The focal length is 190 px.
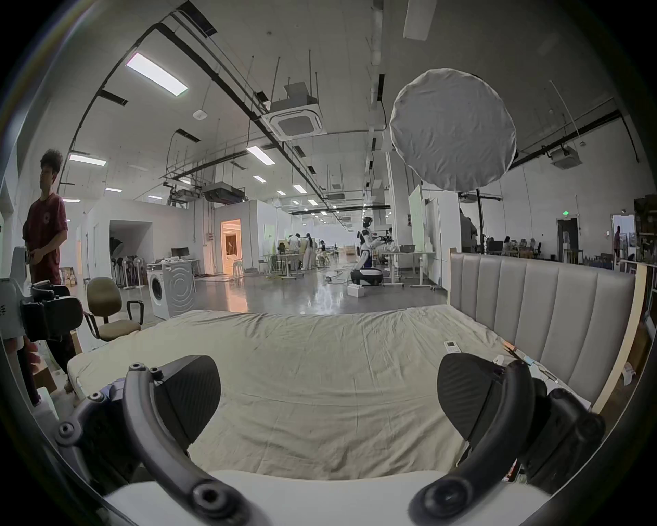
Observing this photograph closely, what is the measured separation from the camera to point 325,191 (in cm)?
830.1

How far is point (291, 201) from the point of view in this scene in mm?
8066

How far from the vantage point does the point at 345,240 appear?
7.763 metres

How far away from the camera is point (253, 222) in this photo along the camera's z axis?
23.905 ft

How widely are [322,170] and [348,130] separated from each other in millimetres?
2571

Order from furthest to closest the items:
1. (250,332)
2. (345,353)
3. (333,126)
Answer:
(333,126) → (250,332) → (345,353)

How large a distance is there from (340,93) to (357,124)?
63.20 inches

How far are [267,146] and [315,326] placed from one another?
16.969 ft

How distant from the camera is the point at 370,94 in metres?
4.058

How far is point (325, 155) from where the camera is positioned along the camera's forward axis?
7609mm

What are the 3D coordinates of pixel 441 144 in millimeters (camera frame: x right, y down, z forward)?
(711, -745, 934)

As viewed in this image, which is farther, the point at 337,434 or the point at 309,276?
the point at 309,276

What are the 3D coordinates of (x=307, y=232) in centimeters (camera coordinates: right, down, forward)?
(-86.2, -124.3, 782.0)

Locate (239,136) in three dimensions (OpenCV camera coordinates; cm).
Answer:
(-315.6, -449.6, 547.9)

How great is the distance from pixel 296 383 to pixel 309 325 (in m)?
0.496

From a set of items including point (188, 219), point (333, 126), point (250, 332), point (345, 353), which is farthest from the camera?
point (188, 219)

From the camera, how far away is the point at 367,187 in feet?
25.707

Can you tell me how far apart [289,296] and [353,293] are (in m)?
1.313

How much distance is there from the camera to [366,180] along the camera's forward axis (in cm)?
778.0

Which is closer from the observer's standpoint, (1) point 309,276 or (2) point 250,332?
(2) point 250,332

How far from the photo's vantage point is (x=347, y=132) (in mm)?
6062

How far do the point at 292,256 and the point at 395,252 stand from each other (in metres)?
3.726

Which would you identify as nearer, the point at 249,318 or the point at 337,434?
the point at 337,434
